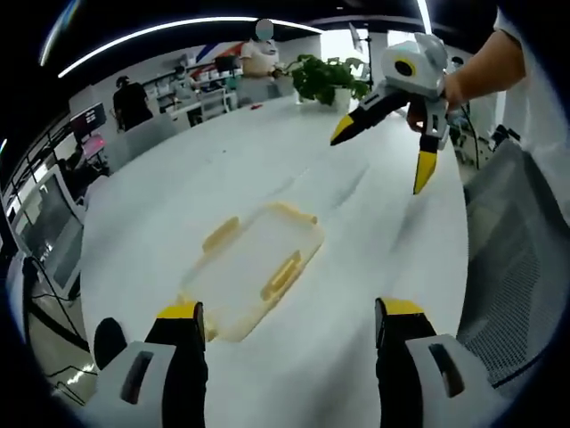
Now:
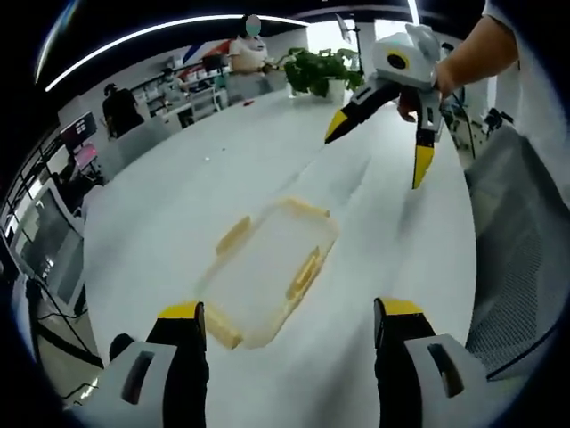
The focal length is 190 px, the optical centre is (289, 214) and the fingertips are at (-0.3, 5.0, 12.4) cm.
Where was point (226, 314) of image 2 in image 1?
[207, 309]
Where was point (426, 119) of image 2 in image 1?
[430, 125]
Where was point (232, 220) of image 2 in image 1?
[221, 220]
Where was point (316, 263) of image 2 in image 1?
[296, 267]
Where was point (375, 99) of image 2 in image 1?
[382, 106]
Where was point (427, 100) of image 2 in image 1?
[433, 107]
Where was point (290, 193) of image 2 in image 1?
[281, 198]
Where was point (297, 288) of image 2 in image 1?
[273, 289]
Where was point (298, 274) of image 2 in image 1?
[274, 276]
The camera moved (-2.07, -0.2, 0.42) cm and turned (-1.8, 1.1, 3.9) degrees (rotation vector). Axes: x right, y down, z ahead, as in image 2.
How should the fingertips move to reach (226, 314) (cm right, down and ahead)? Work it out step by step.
In image 1: (207, 309)
Lens distortion: too large to triangulate
Depth by eye ~ 17.6 cm
Right of the camera ~ -6.8 cm
Down from the camera ~ 10.8 cm
From the fingertips = (right, down, depth) - fingertips = (-6.8, 10.8, 17.6) - (-0.3, 5.0, 12.4) = (-6.5, 5.8, 5.2) cm
If I closed now, would that point be between the fingertips? no
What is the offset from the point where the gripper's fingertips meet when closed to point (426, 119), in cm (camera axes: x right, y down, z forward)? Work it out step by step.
In image 1: (430, 125)
Lens distortion: too large to triangulate
Depth by eye ~ 15.7 cm
Right of the camera ~ 15.9 cm
Down from the camera ~ -11.2 cm
From the fingertips = (right, down, depth) - fingertips = (15.9, -11.2, 15.7) - (-0.3, 5.0, 12.4) = (16.2, -16.2, 3.3) cm
If I closed now, would that point be between the fingertips? no
